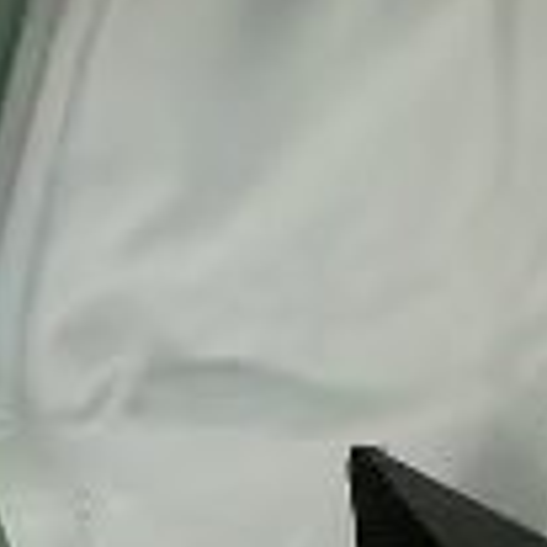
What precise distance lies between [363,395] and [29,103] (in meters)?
0.143

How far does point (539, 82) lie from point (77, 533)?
0.458ft

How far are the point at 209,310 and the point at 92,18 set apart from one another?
0.261 ft

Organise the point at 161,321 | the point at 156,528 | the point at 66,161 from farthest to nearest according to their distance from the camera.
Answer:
the point at 156,528, the point at 161,321, the point at 66,161

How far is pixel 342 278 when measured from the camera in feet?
0.915

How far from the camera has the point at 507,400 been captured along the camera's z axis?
0.360 meters

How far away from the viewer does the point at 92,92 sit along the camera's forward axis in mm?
208

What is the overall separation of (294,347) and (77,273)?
0.069 m

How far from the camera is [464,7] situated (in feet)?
0.813

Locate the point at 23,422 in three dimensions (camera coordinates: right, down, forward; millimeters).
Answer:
(-49, 29, 249)

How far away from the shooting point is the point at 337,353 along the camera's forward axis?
0.296 metres

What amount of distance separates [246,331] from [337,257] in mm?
25

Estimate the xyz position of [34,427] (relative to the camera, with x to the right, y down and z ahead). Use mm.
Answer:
(-48, 31, 251)

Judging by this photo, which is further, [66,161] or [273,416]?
[273,416]

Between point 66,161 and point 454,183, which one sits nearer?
point 66,161

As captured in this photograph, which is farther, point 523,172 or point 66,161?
point 523,172

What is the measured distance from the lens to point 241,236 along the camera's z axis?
0.251 meters

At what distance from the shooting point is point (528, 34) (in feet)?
0.865

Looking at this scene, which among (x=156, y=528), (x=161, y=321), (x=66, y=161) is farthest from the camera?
(x=156, y=528)

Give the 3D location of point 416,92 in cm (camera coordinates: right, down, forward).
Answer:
(2.8, -3.5, 25.5)

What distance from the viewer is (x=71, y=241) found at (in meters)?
0.227

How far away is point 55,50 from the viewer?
197mm
